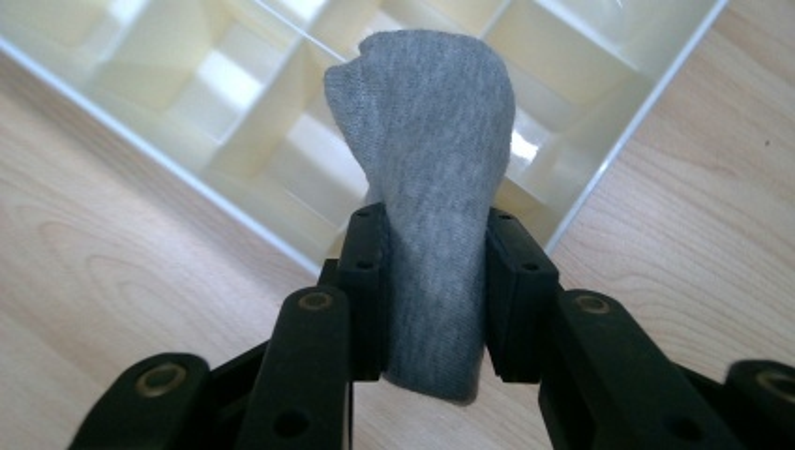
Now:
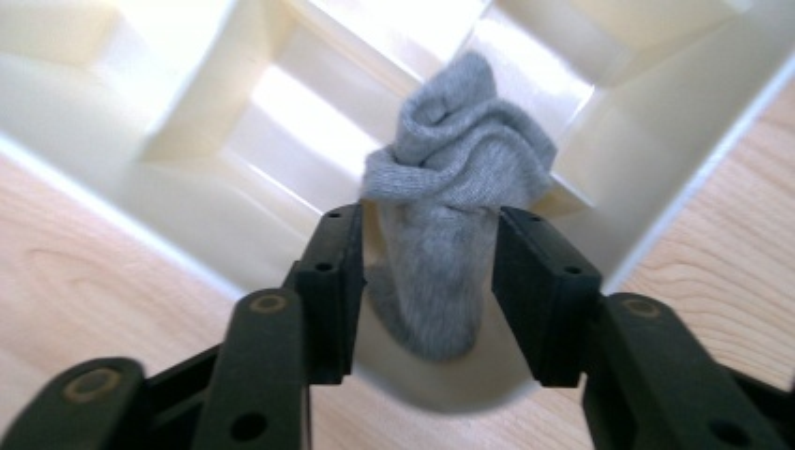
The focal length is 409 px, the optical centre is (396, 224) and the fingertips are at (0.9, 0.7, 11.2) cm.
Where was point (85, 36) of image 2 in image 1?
[168, 90]
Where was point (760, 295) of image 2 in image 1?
[706, 304]
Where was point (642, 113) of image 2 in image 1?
[581, 143]
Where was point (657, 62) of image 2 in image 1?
[590, 110]
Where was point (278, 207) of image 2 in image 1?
[302, 219]
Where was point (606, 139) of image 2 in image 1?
[557, 163]
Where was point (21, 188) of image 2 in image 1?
[92, 205]
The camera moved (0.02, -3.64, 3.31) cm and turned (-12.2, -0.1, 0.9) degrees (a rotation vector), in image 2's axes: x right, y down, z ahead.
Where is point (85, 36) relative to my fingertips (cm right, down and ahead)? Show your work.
In image 1: (168, 90)
Lens distortion: small
With the camera's turn undone = (168, 90) rotated by (12.2, 0.1, -0.9) degrees = (143, -11)
Shift in x = 143 − 85 = 58 px
Pixels from centre = 143 − 396 = -253 px
Depth = (focal length × move right − pixels from centre × move ahead) / shift = (409 × 0.02 − (-253) × 3.31) / 58 = (8.18 − (-837.43)) / 58 = 845.61 / 58 = 14.6 cm
Right of the camera = (x − centre x) × depth / focal length = (85 − 396) × 14.6 / 409 = -11.1 cm
Down from the camera = (y − centre y) × depth / focal length = (36 − 224) × 14.6 / 409 = -6.7 cm
From the fingertips = (right, down, depth) − fingertips = (-11.1, -6.7, 14.6) − (0.9, 0.7, 11.2) = (-12.0, -7.4, 3.4) cm
Between the fingers? no
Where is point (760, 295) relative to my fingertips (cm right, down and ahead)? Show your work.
In image 1: (706, 304)
Lens distortion: small
With the camera's turn undone = (706, 304) rotated by (12.2, 0.1, -0.9) degrees = (702, 211)
Shift in y = 211 − 295 = -84 px
Pixels from centre = 211 − 224 = -13 px
Depth = (focal length × move down − pixels from centre × move ahead) / shift = (409 × (-3.64) − (-13) × 3.31) / (-84) = (-1488.76 − (-43.03)) / (-84) = -1445.73 / (-84) = 17.2 cm
Right of the camera = (x − centre x) × depth / focal length = (760 − 396) × 17.2 / 409 = 15.3 cm
Down from the camera = (y − centre y) × depth / focal length = (295 − 224) × 17.2 / 409 = 3.0 cm
From the fingertips = (right, down, depth) − fingertips = (15.3, 3.0, 17.2) − (0.9, 0.7, 11.2) = (14.4, 2.3, 6.0) cm
Between the fingers? no
